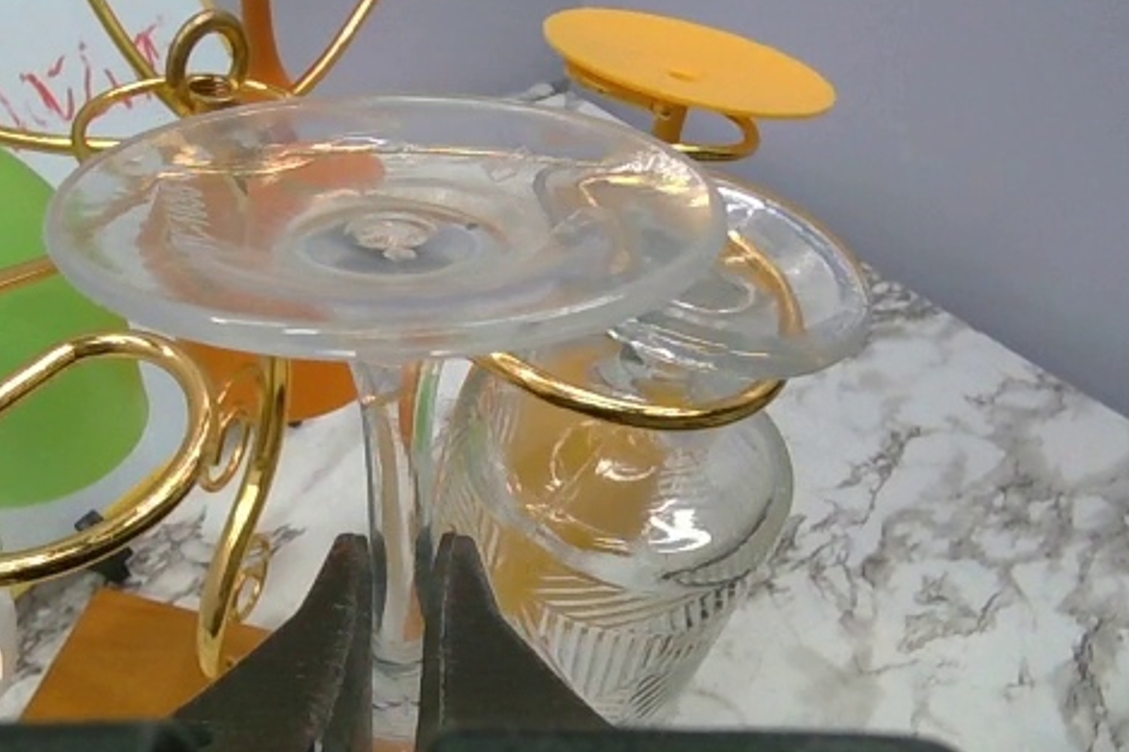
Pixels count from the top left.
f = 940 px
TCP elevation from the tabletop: 0.30 meters
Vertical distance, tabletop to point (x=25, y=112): 0.18 meters
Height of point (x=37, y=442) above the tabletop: 0.21 meters
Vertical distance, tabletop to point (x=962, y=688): 0.00 meters
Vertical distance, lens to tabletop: 0.42 meters
